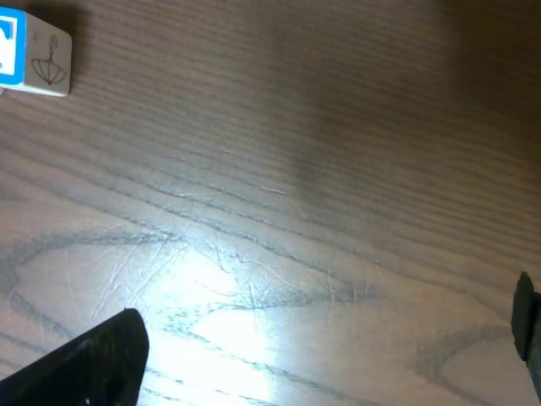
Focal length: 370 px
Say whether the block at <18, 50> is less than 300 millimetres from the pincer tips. Yes.
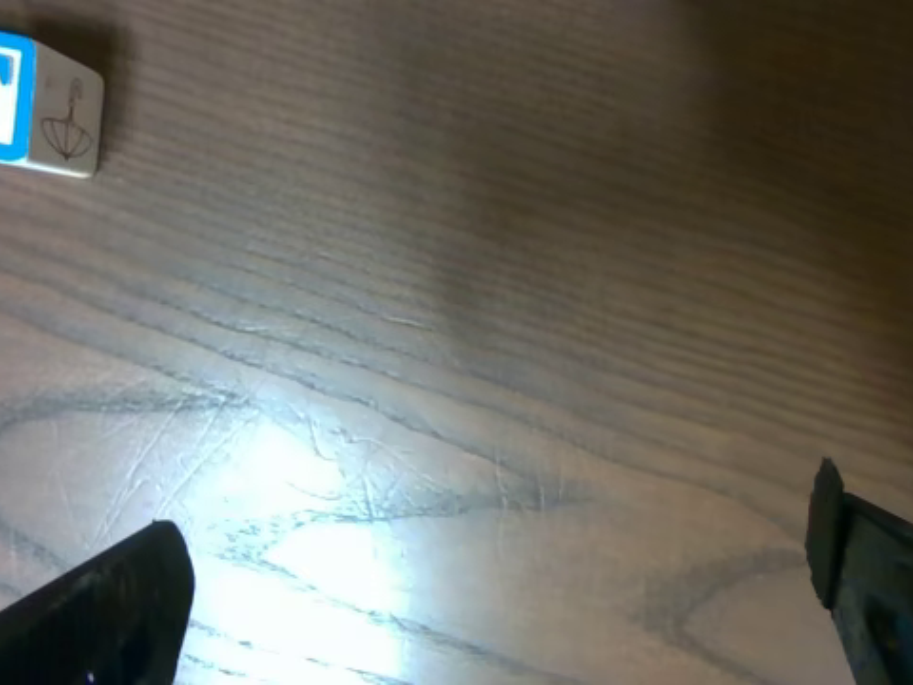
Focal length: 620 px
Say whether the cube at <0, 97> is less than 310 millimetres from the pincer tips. Yes.
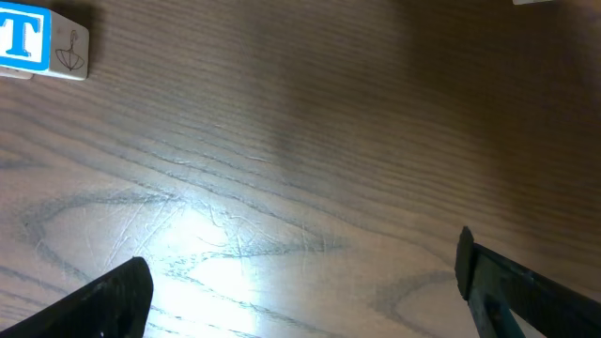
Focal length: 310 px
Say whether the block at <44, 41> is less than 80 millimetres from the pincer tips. No.
